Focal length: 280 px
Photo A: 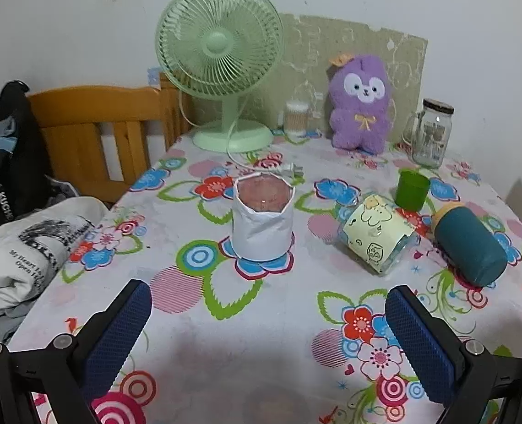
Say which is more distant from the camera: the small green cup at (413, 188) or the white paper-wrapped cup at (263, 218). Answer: The small green cup.
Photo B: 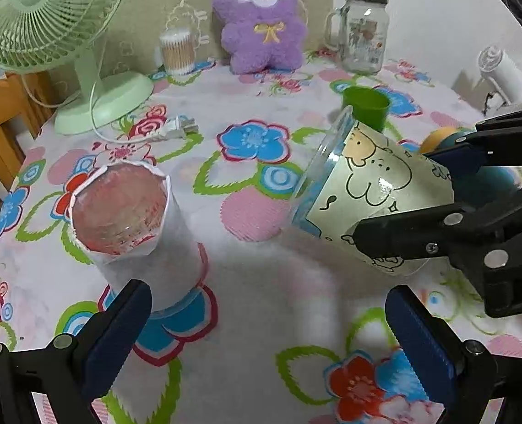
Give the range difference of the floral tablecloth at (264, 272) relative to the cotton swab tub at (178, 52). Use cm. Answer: -21.2 cm.
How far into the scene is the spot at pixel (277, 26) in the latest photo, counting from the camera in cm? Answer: 35.6 cm.
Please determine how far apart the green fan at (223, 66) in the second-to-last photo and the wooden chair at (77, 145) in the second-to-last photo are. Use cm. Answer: 59.3 cm.
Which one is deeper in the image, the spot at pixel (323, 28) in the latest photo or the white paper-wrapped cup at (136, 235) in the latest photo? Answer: The spot at pixel (323, 28) in the latest photo.
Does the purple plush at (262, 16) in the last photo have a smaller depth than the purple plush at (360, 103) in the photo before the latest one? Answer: Yep.
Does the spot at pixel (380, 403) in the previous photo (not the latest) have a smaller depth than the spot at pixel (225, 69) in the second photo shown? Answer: Yep.
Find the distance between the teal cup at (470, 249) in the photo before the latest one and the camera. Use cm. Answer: 25.2 cm.
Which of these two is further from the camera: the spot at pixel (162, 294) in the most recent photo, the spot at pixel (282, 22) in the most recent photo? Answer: The spot at pixel (282, 22) in the most recent photo.
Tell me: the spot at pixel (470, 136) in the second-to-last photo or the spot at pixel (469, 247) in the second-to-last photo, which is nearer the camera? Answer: The spot at pixel (469, 247) in the second-to-last photo.
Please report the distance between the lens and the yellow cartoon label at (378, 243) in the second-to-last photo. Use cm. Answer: 25.7 cm.
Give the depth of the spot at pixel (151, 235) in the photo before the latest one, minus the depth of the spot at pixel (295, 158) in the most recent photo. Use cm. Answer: 6.3 cm.
